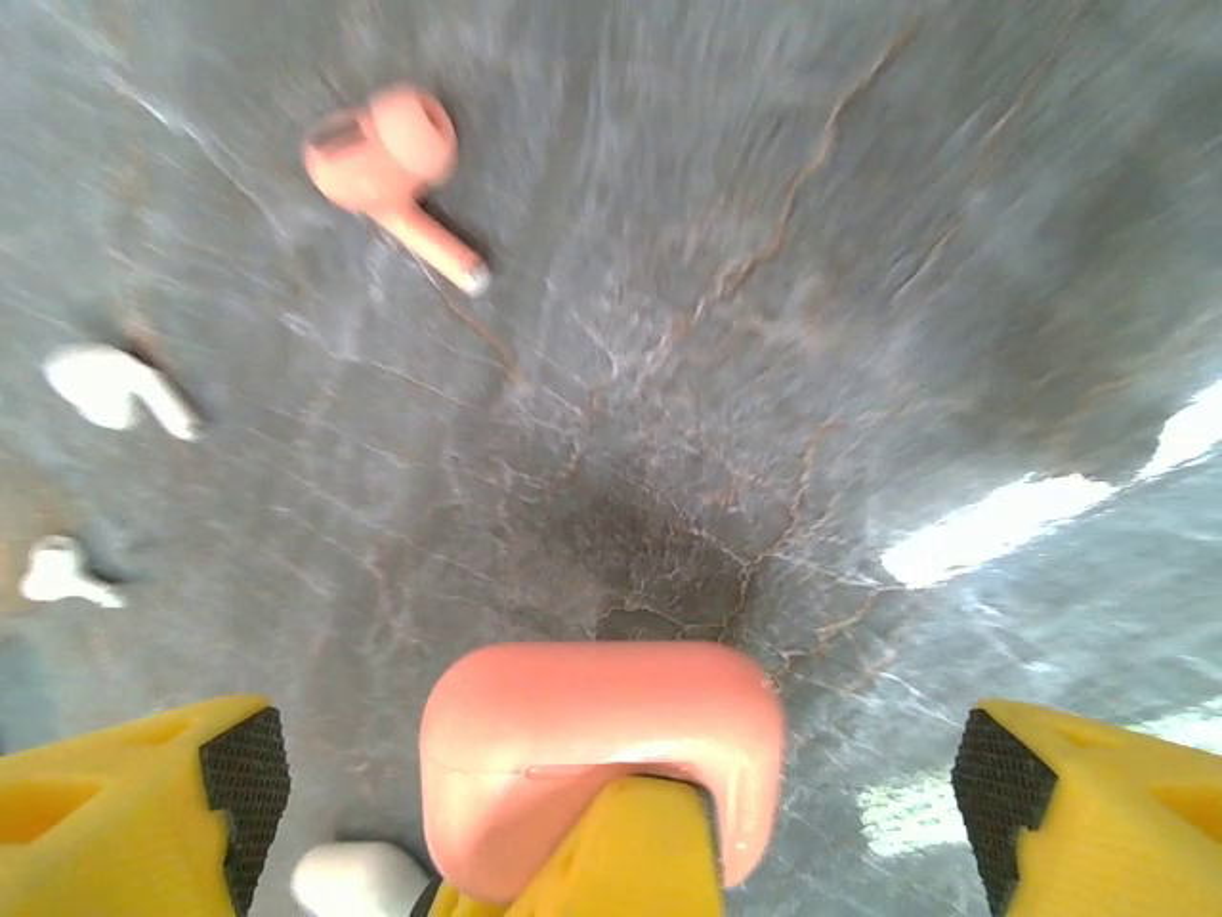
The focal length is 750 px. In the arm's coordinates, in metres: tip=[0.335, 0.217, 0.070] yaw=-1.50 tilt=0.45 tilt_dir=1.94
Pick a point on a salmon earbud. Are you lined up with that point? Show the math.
Salmon earbud: at (371, 157)
Going straight down, the gripper lands at: (743, 505)
Error right in the picture ≈ -0.058 m
Error up in the picture ≈ 0.056 m
Picture right, in the arm's axes = (cos(yaw), sin(yaw)) = (cos(-1.50), sin(-1.50)) = (0.071, -0.997)
Picture up, in the arm's axes = (-sin(yaw), cos(yaw)) = (0.997, 0.071)
Move = error right × picture right + error up × picture up = -0.058 × (0.071, -0.997) + 0.056 × (0.997, 0.071) = (0.052, 0.062) m
New position = tip + move = (0.335, 0.217) + (0.052, 0.062) = (0.387, 0.279) m
Distance to move = √(0.052² + 0.062²) = 0.081 m
Lined up (within 0.02 m)? 0.081 ≥ 0.02, so no
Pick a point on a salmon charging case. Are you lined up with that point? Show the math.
Salmon charging case: at (531, 725)
Going straight down, the gripper lands at: (743, 505)
Error right in the picture ≈ -0.017 m
Error up in the picture ≈ -0.016 m
Picture right, in the arm's axes = (cos(yaw), sin(yaw)) = (cos(-1.50), sin(-1.50)) = (0.071, -0.997)
Picture up, in the arm's axes = (-sin(yaw), cos(yaw)) = (0.997, 0.071)
Move = error right × picture right + error up × picture up = -0.017 × (0.071, -0.997) + (-0.016) × (0.997, 0.071) = (-0.017, 0.016) m
New position = tip + move = (0.335, 0.217) + (-0.017, 0.016) = (0.318, 0.233) m
Distance to move = √((-0.017)² + 0.016²) = 0.023 m
Lined up (within 0.02 m)? 0.023 ≥ 0.02, so no
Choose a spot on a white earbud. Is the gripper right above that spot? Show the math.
White earbud: at (100, 381)
Going straight down, the gripper lands at: (743, 505)
Error right in the picture ≈ -0.149 m
Error up in the picture ≈ 0.001 m
Picture right, in the arm's axes = (cos(yaw), sin(yaw)) = (cos(-1.50), sin(-1.50)) = (0.071, -0.997)
Picture up, in the arm's axes = (-sin(yaw), cos(yaw)) = (0.997, 0.071)
Move = error right × picture right + error up × picture up = -0.149 × (0.071, -0.997) + 0.001 × (0.997, 0.071) = (-0.010, 0.149) m
New position = tip + move = (0.335, 0.217) + (-0.010, 0.149) = (0.325, 0.366) m
Distance to move = √((-0.010)² + 0.149²) = 0.149 m
Lined up (within 0.02 m)? 0.149 ≥ 0.02, so no
